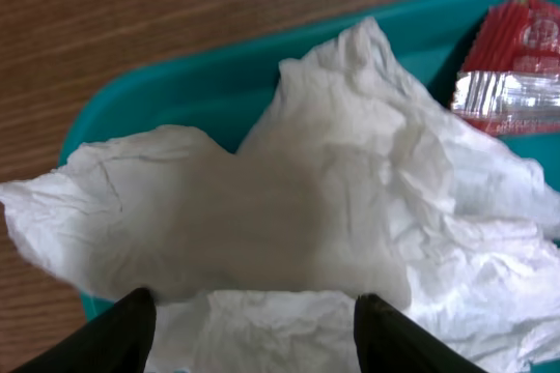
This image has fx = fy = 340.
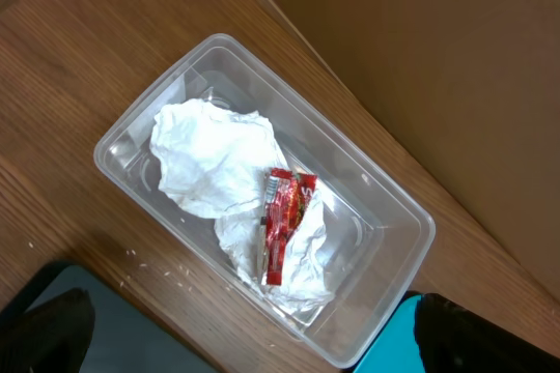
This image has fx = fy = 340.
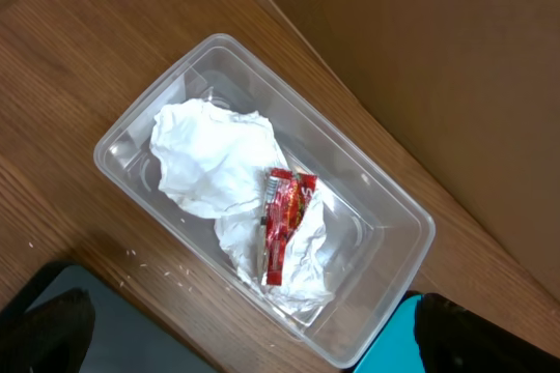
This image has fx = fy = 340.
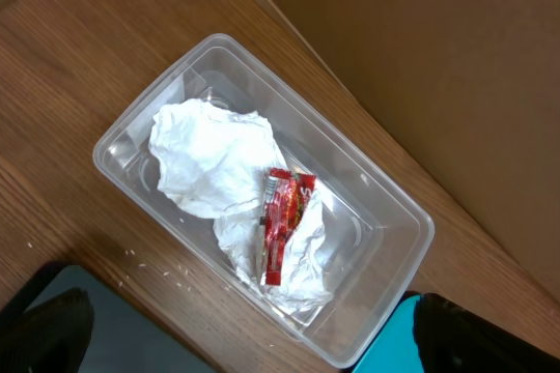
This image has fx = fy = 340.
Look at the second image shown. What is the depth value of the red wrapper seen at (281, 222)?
I'd estimate 39.0 centimeters.

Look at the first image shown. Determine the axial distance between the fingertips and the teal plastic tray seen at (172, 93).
Looks like 5.3 centimeters.

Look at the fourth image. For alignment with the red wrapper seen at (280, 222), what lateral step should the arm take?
Something like 2.9 centimeters right.

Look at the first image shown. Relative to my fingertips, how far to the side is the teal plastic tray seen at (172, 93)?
It's 2.9 centimeters left.

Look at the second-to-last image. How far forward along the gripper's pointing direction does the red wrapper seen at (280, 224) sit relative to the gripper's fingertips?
Approx. 26.0 centimeters.

